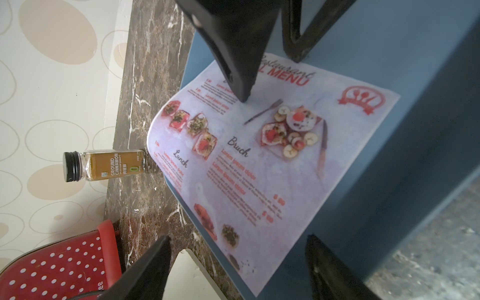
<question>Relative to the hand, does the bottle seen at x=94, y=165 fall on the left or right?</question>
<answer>Left</answer>
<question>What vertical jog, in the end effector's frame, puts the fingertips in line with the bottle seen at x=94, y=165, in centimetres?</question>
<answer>5 centimetres down</answer>
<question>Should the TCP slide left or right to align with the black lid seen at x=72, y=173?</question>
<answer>Left</answer>
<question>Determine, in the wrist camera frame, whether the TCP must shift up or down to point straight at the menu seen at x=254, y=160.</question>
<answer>Up</answer>
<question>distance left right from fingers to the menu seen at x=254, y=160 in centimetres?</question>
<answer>1 centimetre to the right</answer>
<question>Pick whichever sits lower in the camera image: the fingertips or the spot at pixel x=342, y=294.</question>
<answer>The spot at pixel x=342, y=294</answer>
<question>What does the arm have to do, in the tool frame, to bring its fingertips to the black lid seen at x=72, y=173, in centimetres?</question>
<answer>24 centimetres left, then 5 centimetres down, then 14 centimetres forward</answer>
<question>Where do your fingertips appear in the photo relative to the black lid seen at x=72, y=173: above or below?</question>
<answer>Below</answer>
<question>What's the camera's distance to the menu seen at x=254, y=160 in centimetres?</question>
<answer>~10 centimetres</answer>
